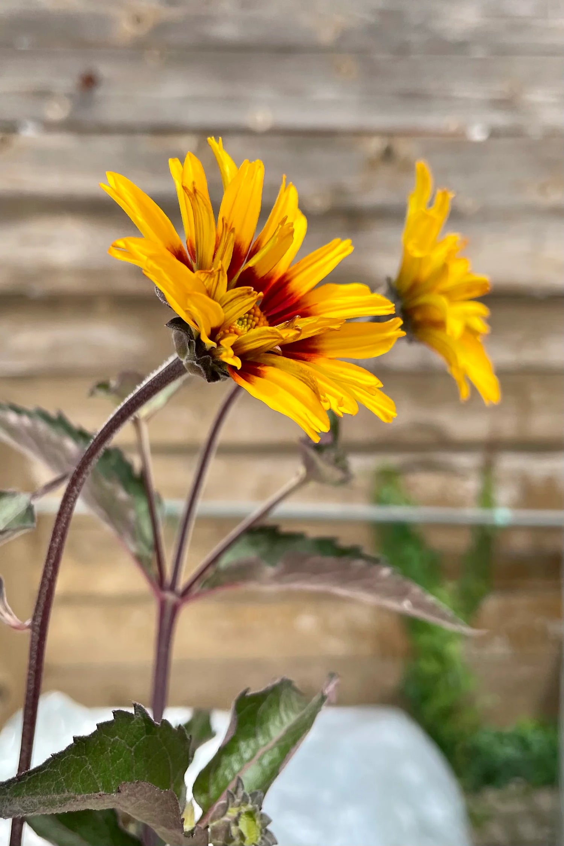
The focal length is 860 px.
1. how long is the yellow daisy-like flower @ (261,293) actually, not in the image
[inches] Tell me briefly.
close to 2.9 in
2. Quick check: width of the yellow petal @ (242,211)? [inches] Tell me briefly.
Something like 0.3 in.
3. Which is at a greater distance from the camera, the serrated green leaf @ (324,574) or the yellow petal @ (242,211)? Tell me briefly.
Farther: the serrated green leaf
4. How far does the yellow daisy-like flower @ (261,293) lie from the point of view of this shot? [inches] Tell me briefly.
6.9 in from the camera.
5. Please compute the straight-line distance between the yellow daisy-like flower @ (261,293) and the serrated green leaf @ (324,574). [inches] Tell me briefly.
Looks like 3.5 in.
